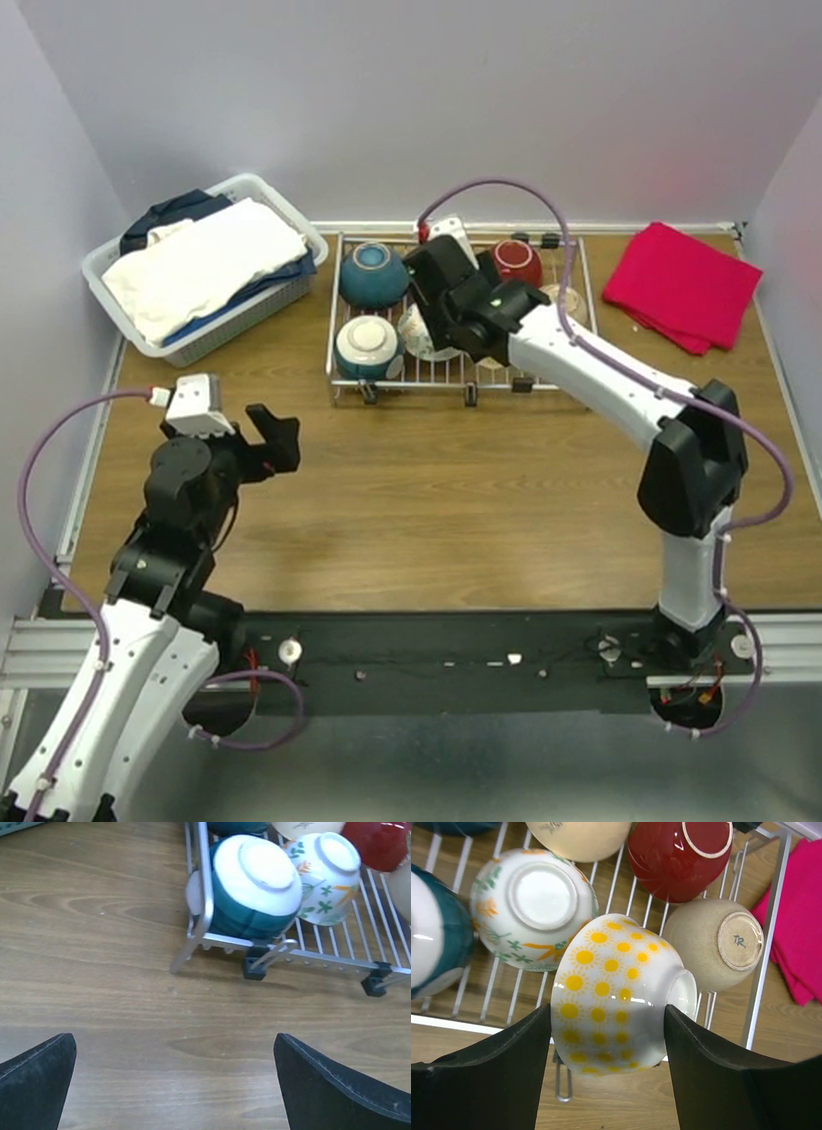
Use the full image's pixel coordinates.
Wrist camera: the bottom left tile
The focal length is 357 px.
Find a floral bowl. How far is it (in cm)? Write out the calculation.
Pixel: (327, 871)
Edges: (319, 833), (335, 924)
Apparent size = √((335 − 319)² + (924 − 833)²) = 92 px
Real size ≈ 10.2 cm
Distance = focal length × real size ÷ apparent size = 357 × 10.2 ÷ 92 = 39.6 cm
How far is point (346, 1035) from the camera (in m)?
0.417
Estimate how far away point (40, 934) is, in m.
0.338
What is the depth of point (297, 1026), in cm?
39.8
